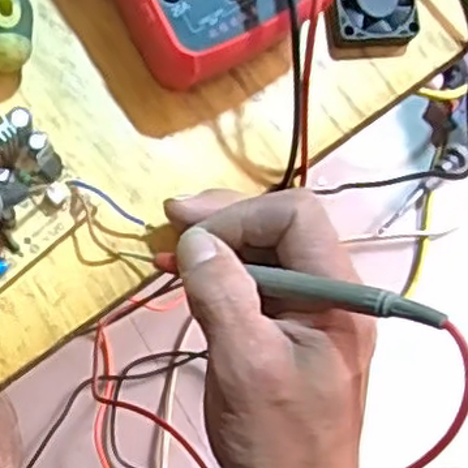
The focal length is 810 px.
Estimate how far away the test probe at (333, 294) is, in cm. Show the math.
Opposite edges: (252, 280), (447, 317)
Actual span ≈ 7.7 cm
Span in pixels = sqrt((447 - 252)^2 + (317 - 280)^2) = 198 px
Distance = focal length * actual span / span in pixels = 810 * 7.7 / 198 = 31.5 cm
